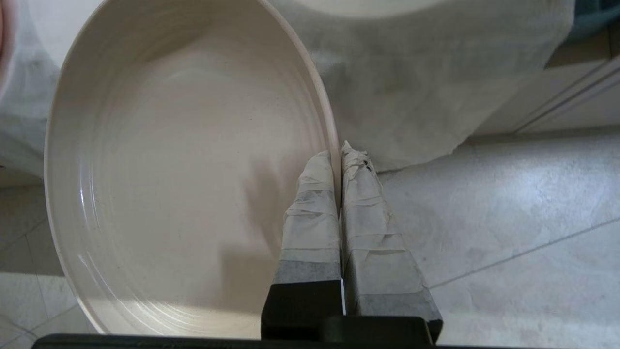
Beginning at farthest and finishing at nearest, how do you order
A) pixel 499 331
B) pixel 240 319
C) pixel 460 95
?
pixel 499 331, pixel 460 95, pixel 240 319

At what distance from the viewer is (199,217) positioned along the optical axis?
19.1 cm

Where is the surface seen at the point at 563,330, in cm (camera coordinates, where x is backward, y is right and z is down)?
(-56.2, 45.5, 27.7)

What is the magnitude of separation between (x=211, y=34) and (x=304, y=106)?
7.0 cm

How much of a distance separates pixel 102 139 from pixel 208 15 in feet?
0.36

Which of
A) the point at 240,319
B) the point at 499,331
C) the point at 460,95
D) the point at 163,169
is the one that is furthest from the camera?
the point at 499,331

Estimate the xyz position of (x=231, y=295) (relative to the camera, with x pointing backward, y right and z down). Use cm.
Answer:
(-18.0, -4.6, 6.8)

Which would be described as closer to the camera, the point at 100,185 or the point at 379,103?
the point at 100,185

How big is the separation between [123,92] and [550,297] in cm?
72.5

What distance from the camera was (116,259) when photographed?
0.20m

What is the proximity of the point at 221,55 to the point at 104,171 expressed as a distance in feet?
0.37

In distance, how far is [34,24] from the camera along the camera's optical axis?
338mm

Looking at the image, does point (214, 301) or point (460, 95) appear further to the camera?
point (460, 95)

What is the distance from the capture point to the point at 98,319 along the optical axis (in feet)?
0.58

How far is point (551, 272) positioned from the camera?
570mm

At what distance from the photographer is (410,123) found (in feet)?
1.11

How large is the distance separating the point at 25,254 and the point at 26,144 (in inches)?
43.35

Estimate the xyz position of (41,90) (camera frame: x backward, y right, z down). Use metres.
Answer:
(-0.356, -0.311, -0.100)

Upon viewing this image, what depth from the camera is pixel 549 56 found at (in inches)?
8.79

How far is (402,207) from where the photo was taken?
670mm

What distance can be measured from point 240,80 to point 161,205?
9.4 centimetres

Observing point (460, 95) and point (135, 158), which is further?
point (460, 95)

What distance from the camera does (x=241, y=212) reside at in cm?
17.9
